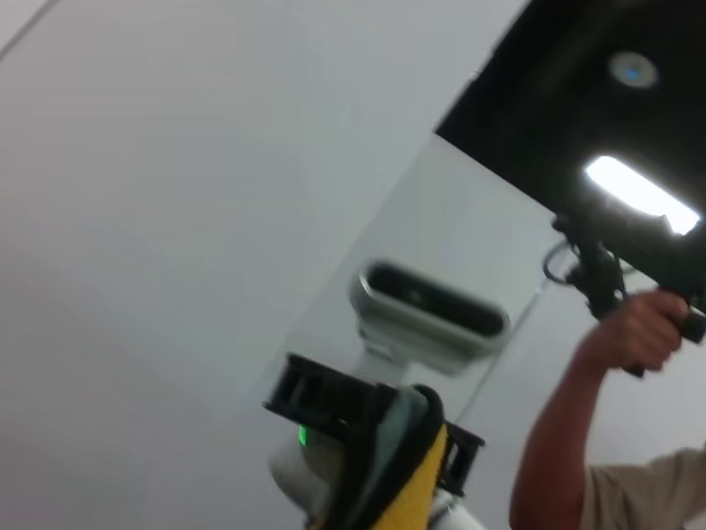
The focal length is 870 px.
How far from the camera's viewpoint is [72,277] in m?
0.86

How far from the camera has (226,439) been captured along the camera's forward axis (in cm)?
89.9

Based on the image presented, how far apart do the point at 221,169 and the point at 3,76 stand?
0.23m

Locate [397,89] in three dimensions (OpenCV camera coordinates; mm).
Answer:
(50, -199, 997)

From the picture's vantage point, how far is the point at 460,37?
102.8cm

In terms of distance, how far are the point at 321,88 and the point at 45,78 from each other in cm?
29.0

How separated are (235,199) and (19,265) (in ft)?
0.75

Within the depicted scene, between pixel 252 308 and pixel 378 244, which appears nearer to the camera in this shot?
pixel 252 308

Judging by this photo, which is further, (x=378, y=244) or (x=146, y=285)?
(x=378, y=244)

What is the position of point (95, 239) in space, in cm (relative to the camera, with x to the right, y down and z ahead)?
(-26.0, -2.5, 87.4)

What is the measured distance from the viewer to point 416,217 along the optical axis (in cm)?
135.9

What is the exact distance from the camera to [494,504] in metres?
1.27

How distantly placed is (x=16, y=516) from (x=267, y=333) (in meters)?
0.30

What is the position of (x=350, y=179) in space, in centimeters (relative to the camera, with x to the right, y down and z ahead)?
(-0.3, -9.5, 96.9)

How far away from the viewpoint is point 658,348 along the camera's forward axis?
30.31 inches

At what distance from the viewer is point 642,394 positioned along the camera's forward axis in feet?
4.55

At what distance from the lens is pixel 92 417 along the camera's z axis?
847mm

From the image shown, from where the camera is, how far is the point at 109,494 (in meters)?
0.84

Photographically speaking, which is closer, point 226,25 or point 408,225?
point 226,25

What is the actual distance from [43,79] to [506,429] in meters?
0.81

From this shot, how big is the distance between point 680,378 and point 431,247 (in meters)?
0.45
